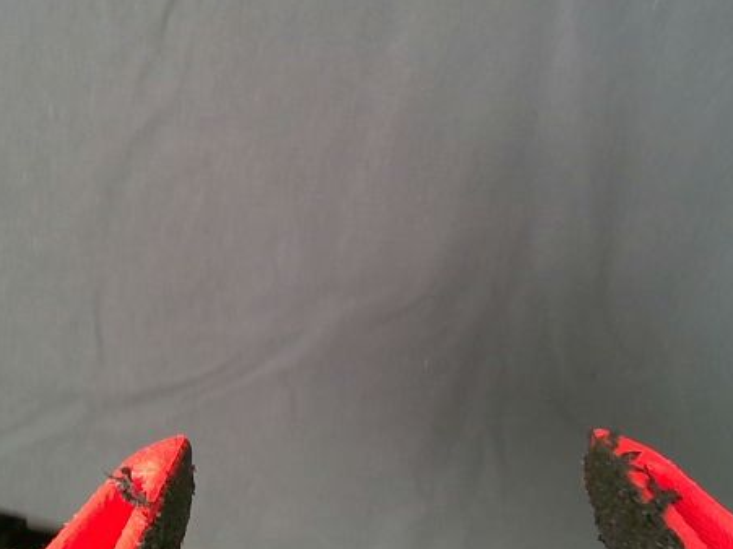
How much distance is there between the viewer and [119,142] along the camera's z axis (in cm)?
22.5

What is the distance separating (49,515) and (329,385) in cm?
14.1

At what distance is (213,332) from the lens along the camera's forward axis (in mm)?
249

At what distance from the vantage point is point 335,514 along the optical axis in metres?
0.275

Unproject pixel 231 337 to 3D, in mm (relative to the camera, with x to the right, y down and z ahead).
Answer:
(-55, 25, 250)

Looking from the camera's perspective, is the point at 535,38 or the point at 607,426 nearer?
the point at 535,38

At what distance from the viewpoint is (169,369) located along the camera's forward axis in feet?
0.829

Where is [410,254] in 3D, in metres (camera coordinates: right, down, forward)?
(0.017, -0.008, 0.242)

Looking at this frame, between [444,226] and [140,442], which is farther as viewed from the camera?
[140,442]

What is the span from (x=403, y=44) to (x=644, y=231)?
115mm

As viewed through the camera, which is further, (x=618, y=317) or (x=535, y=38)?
(x=618, y=317)

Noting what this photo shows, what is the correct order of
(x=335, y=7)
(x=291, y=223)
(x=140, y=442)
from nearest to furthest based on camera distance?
(x=335, y=7), (x=291, y=223), (x=140, y=442)

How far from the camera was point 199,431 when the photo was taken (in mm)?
261

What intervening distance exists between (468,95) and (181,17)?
0.104 metres

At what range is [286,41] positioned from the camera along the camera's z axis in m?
0.218

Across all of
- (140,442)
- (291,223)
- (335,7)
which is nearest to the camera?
(335,7)

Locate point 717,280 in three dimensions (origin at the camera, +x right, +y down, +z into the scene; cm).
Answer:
(13.7, 0.2, 24.9)

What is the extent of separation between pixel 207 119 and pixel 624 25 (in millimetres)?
151

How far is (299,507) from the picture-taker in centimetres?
27.4

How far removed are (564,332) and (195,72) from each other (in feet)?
0.566

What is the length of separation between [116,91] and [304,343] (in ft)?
0.387

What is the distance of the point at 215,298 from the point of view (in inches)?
9.63

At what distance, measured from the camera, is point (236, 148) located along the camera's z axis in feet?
0.748
